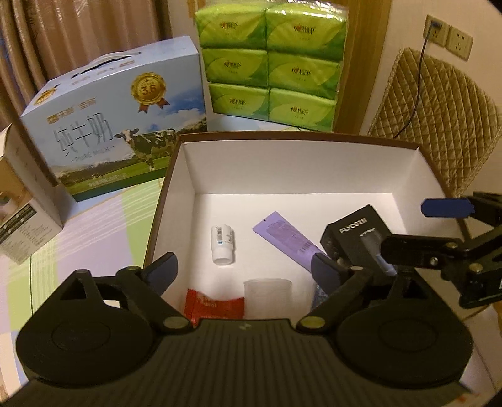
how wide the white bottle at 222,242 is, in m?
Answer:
Best guess: 0.027 m.
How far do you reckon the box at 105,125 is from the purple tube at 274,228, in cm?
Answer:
It comes to 27.7 cm.
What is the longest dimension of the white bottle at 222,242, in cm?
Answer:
5.1 cm or so.
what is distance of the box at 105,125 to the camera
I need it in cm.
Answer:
It's about 27.3 cm away.
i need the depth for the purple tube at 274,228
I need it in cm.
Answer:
About 31.1 cm.
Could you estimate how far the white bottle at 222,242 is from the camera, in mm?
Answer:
I'd estimate 285 mm.
